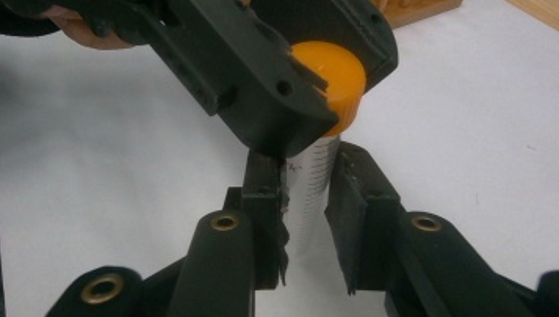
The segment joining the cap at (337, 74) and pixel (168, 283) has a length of 8 centimeters.
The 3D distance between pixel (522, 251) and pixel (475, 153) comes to 7 centimeters.
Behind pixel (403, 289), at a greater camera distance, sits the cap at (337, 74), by 4 centimeters.
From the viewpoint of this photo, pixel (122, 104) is 27 centimeters away.
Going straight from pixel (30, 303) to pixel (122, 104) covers 15 centimeters.
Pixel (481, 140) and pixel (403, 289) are 23 centimeters apart.
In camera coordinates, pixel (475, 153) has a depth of 25 centimeters.
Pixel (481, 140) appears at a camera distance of 26 centimeters.
